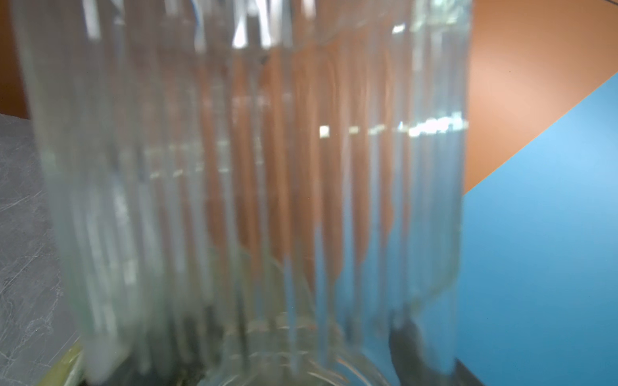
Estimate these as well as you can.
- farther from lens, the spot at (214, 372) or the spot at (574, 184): the spot at (574, 184)
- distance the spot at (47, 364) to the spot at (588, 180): 70.6 cm
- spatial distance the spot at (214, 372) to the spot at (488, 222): 43.6 cm
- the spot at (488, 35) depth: 41.5 cm
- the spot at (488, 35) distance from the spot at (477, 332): 40.0 cm
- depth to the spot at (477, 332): 41.0 cm
